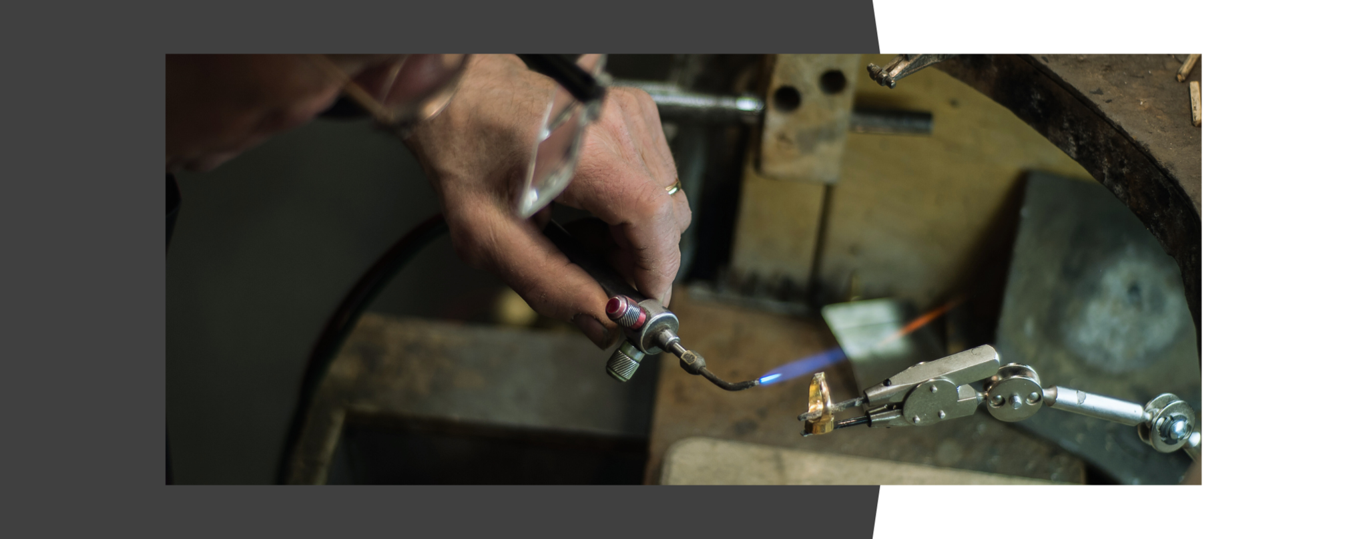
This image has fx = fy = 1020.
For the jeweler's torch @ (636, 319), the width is 2.9cm.
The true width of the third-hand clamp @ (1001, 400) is 2.3cm.
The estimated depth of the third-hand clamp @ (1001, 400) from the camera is 36.4cm.
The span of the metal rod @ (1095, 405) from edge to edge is 0.8cm.
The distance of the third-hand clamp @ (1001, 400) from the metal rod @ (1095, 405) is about 3.4cm.
